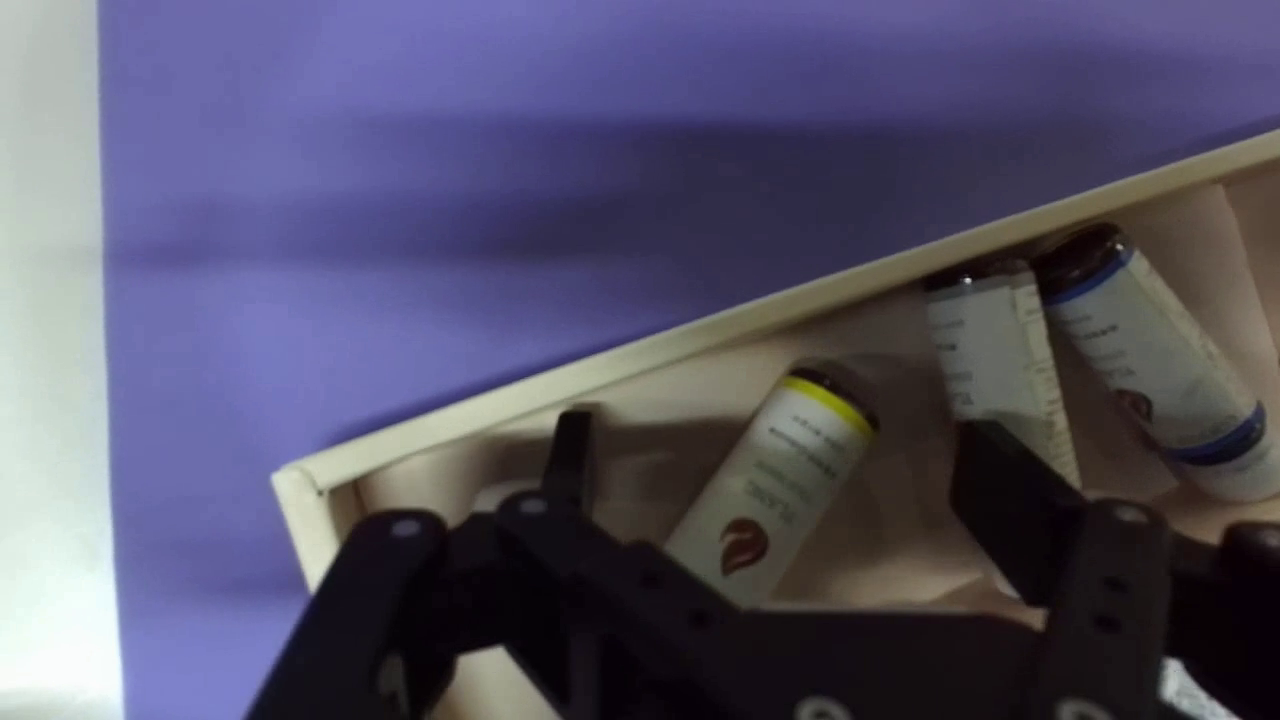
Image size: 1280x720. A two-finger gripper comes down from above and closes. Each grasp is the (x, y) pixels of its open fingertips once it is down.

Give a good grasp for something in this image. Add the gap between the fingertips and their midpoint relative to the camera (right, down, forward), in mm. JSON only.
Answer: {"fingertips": [[698, 406], [847, 532]], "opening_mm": 47, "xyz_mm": [31, 25, 172]}

